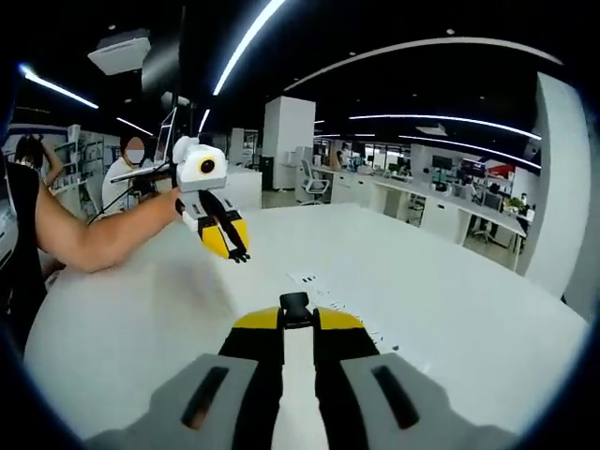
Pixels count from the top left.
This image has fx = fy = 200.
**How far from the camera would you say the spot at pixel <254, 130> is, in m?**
Around 5.15 meters.

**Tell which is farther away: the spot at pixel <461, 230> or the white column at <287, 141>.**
The white column at <287, 141>.

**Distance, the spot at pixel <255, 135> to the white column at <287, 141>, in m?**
Around 1.21 meters.

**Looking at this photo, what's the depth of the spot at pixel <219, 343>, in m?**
Around 0.20 meters.

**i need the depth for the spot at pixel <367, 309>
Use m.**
Around 0.29 meters.

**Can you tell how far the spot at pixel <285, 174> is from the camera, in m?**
Around 4.82 meters.

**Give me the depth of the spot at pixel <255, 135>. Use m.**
Around 5.20 meters.

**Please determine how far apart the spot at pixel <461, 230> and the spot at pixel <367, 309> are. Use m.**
Around 2.24 meters.

